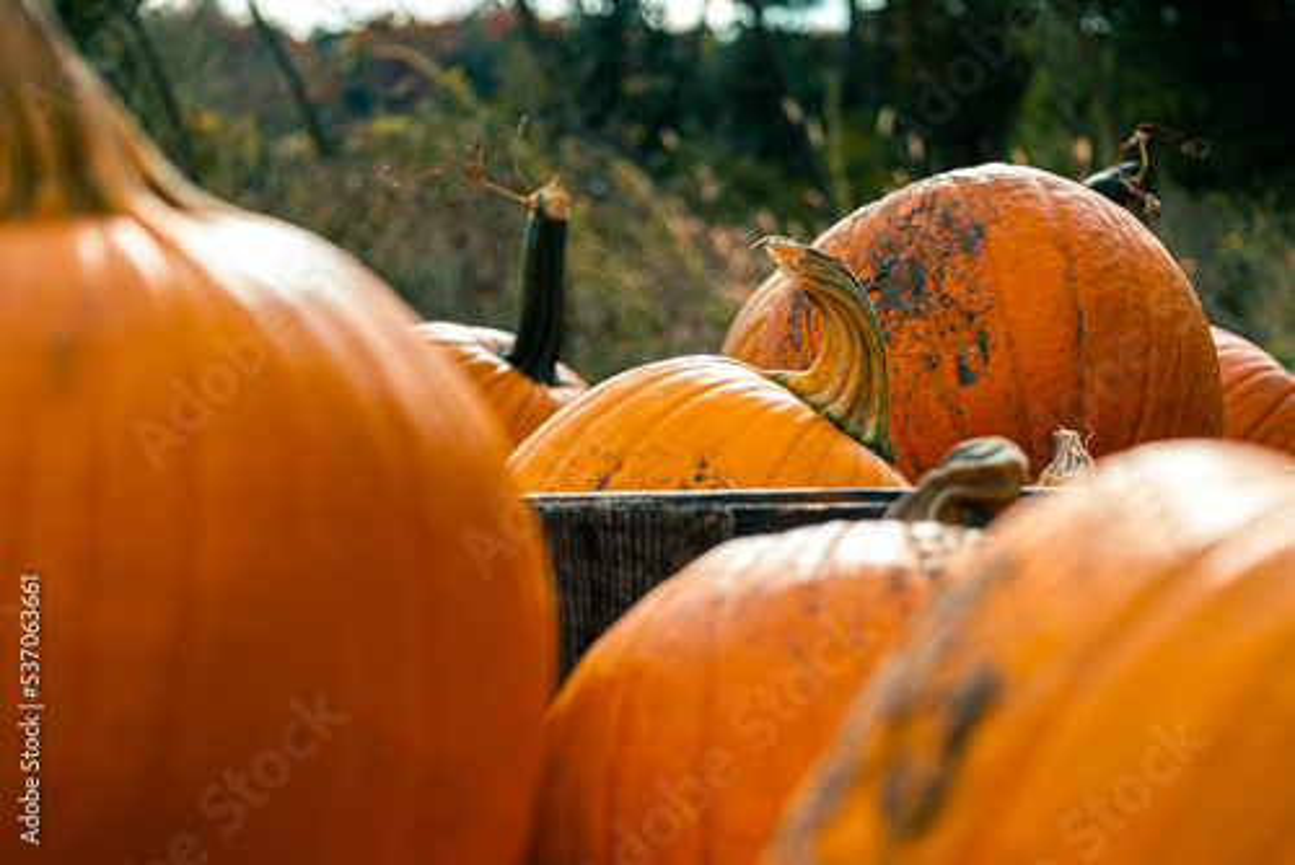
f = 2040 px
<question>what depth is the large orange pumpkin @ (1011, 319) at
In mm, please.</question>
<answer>That's 1459 mm.</answer>
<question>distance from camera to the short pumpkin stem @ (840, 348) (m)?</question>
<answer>Depth: 1.325 m.</answer>
